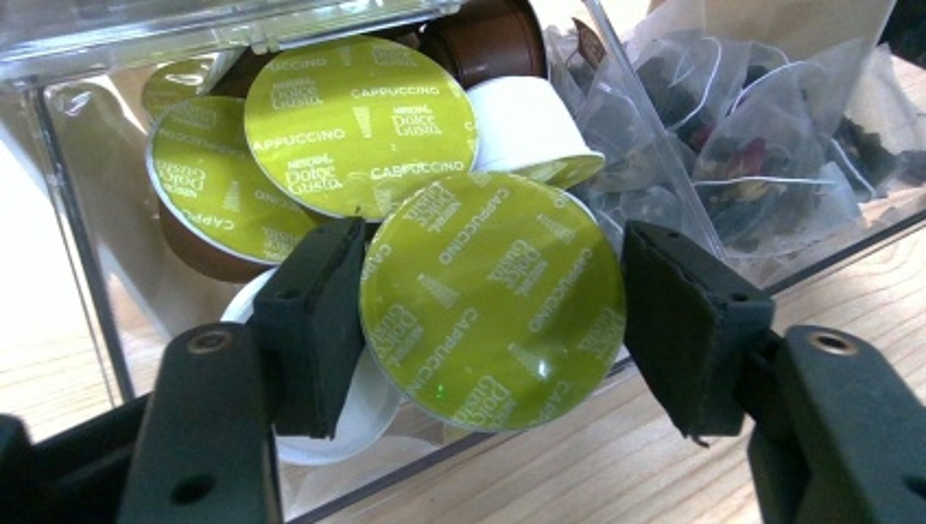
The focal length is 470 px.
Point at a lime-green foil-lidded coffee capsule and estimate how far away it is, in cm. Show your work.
Pixel: (492, 315)
Edges: (361, 301), (623, 301)
Size in pixels = 623 - 361 = 262 px
Real size: about 4.8 cm
Depth = focal length * real size / size in pixels = 470 * 4.8 / 262 = 8.6 cm
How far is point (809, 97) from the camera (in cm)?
17.3
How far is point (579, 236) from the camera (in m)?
0.088
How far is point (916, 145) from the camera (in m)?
0.168
